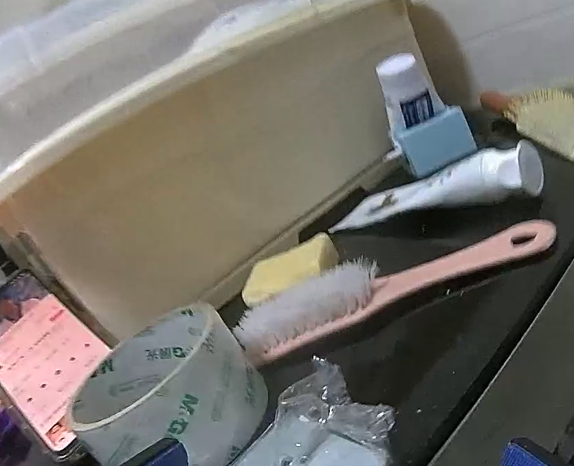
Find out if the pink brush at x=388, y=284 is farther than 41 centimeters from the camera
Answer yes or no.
No
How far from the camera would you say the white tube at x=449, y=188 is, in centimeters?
Approximately 28.2 centimeters
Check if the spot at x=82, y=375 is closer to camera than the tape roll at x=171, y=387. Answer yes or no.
No
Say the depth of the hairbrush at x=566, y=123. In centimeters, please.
Approximately 29.0 centimeters
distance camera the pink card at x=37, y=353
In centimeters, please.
Approximately 30.2 centimeters
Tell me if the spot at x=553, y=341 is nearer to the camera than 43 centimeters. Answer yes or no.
Yes
